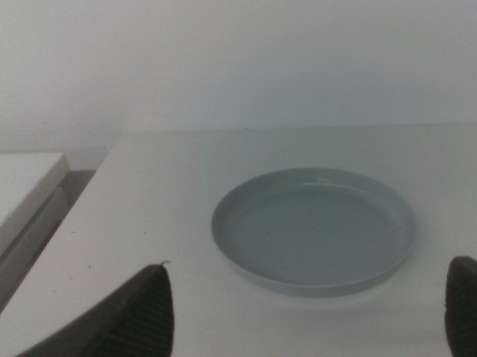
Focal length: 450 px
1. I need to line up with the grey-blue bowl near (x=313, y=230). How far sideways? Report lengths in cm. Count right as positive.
+1.4
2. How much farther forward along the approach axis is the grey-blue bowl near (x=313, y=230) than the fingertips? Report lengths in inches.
10.8
